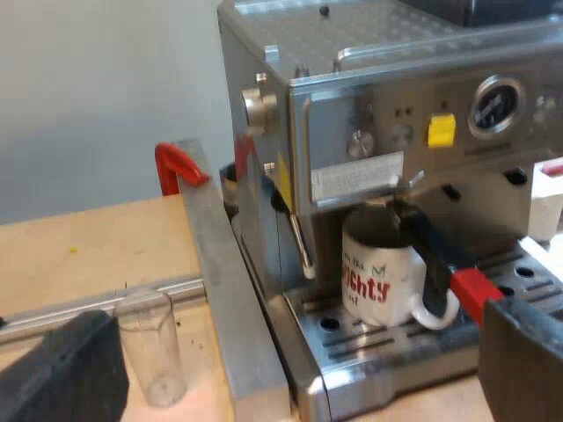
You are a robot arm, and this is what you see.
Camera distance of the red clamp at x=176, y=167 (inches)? Its depth is about 31.3 inches.
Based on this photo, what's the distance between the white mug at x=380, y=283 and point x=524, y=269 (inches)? About 7.5 inches.
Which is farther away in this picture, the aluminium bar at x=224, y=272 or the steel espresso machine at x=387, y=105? Looks like the aluminium bar.
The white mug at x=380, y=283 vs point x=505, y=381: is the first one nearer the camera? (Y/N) N
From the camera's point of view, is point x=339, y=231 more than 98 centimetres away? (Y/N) N
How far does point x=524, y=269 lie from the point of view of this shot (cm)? Estimated at 57.1 centimetres.
